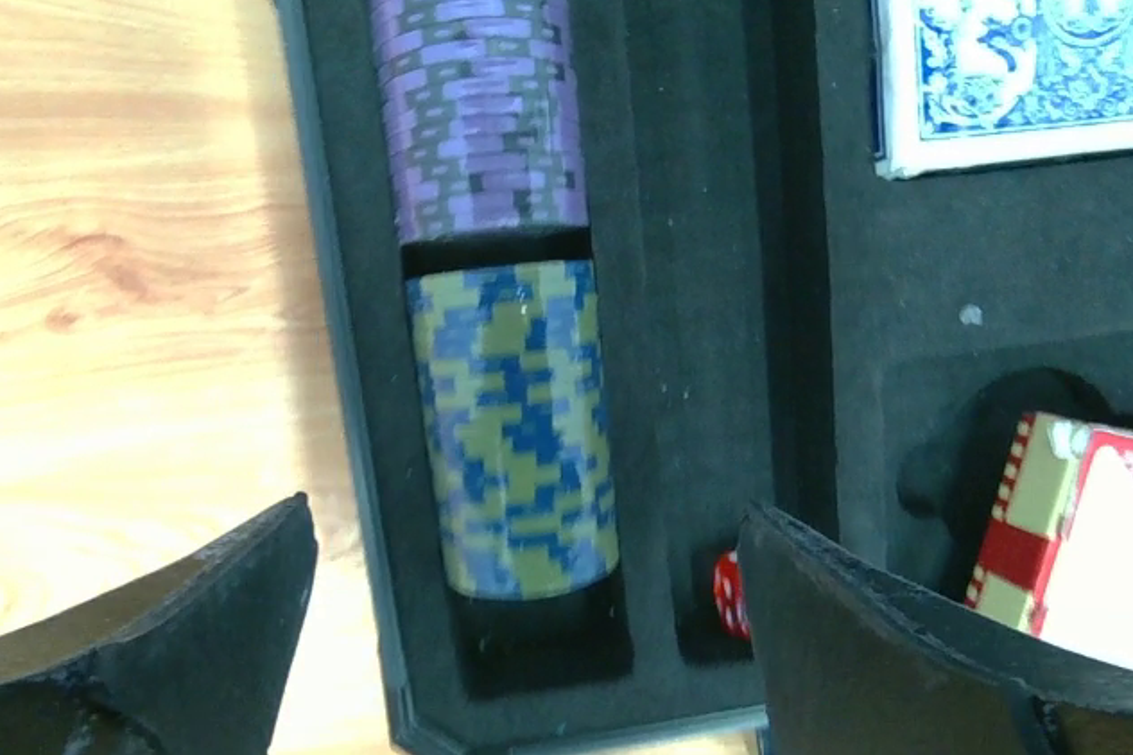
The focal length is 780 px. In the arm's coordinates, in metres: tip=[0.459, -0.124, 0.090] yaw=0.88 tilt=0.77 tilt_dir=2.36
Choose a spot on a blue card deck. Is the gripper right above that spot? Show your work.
Blue card deck: pixel (1029, 72)
Spot straight below the gripper: (523, 507)
Gap right in the image ≈ 0.106 m
Gap up in the image ≈ 0.090 m
Image right, in the arm's axes = (cos(yaw), sin(yaw)) = (cos(0.88), sin(0.88)) = (0.637, 0.771)
Image up, in the arm's axes = (-sin(yaw), cos(yaw)) = (-0.771, 0.637)
Move = gap right × image right + gap up × image up = 0.106 × (0.637, 0.771) + 0.090 × (-0.771, 0.637) = (-0.002, 0.139) m
New position = tip + move = (0.459, -0.124) + (-0.002, 0.139) = (0.457, 0.015) m
Length of the move = √((-0.002)² + 0.139²) = 0.139 m
Lined up (within 0.02 m)? 0.139 ≥ 0.02, so no
